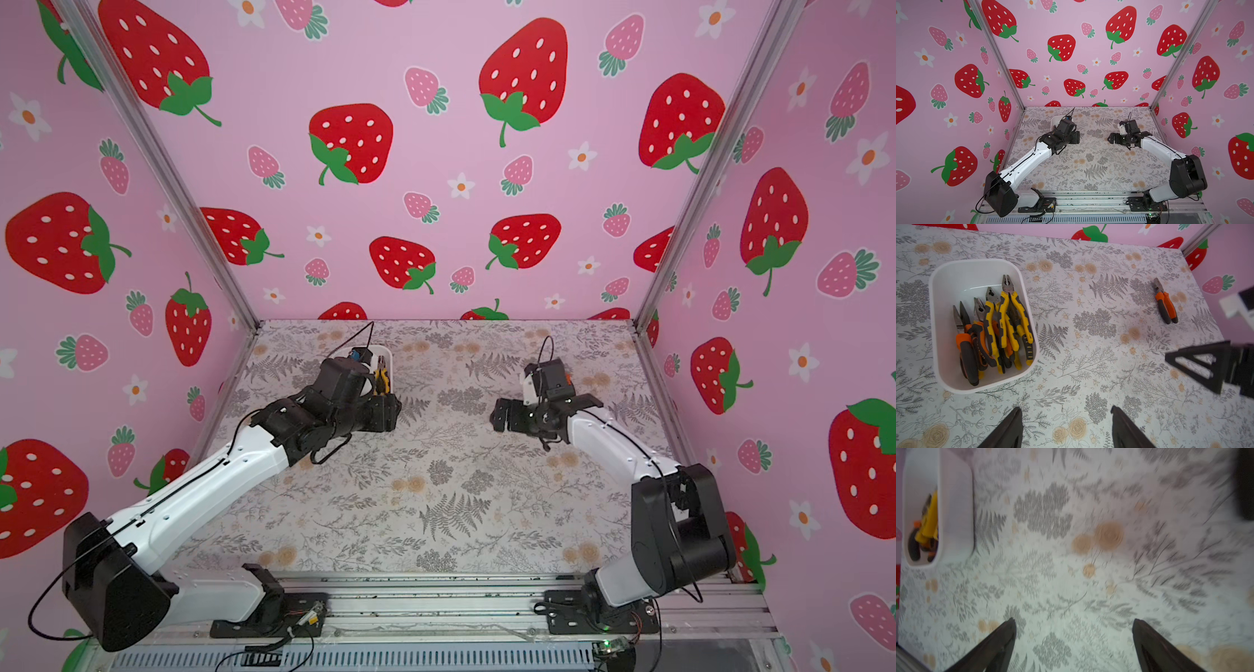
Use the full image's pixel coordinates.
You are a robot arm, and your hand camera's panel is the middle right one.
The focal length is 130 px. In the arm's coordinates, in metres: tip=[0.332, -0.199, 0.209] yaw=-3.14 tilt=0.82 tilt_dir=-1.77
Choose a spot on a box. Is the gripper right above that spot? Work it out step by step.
Box: at (973, 264)
Spot straight below the gripper: (1051, 394)
Gap right in the image ≈ -0.177 m
Gap up in the image ≈ 0.240 m
Image right, in the arm's axes = (cos(yaw), sin(yaw)) = (cos(-3.14), sin(-3.14)) = (-1.000, -0.002)
Image up, in the arm's axes = (-sin(yaw), cos(yaw)) = (0.002, -1.000)
Move = gap right × image right + gap up × image up = -0.177 × (-1.000, -0.002) + 0.240 × (0.002, -1.000) = (0.177, -0.240) m
Target = tip + move = (0.332, -0.199) + (0.177, -0.240) = (0.509, -0.439) m
Length of the move = √(0.177² + (-0.240)²) = 0.298 m
Lined up (within 0.02 m)? 0.298 ≥ 0.02, so no
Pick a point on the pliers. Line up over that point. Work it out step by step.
Pliers: at (996, 332)
Spot straight below the gripper: (1051, 394)
Gap right in the image ≈ -0.117 m
Gap up in the image ≈ 0.110 m
Image right, in the arm's axes = (cos(yaw), sin(yaw)) = (cos(-3.14), sin(-3.14)) = (-1.000, -0.002)
Image up, in the arm's axes = (-sin(yaw), cos(yaw)) = (0.002, -1.000)
Move = gap right × image right + gap up × image up = -0.117 × (-1.000, -0.002) + 0.110 × (0.002, -1.000) = (0.117, -0.110) m
Target = tip + move = (0.332, -0.199) + (0.117, -0.110) = (0.449, -0.309) m
Length of the move = √(0.117² + (-0.110)²) = 0.161 m
Lined up already (within 0.02 m)? 0.161 ≥ 0.02, so no
